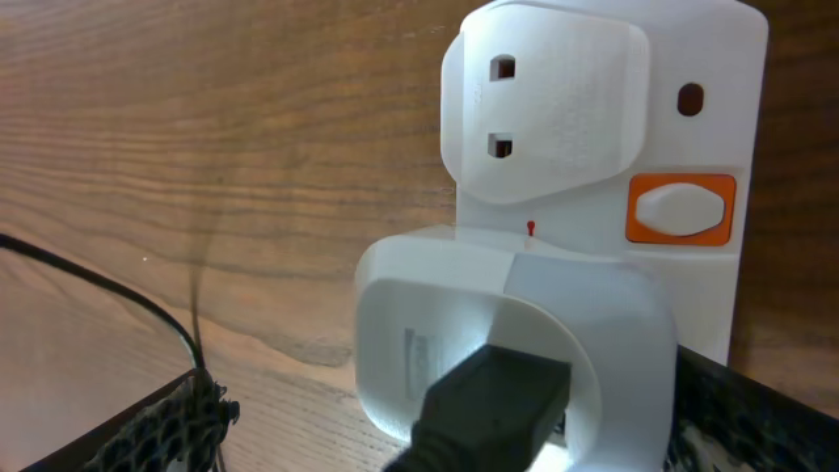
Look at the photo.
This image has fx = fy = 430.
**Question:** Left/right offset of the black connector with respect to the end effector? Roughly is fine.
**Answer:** 1 cm to the right

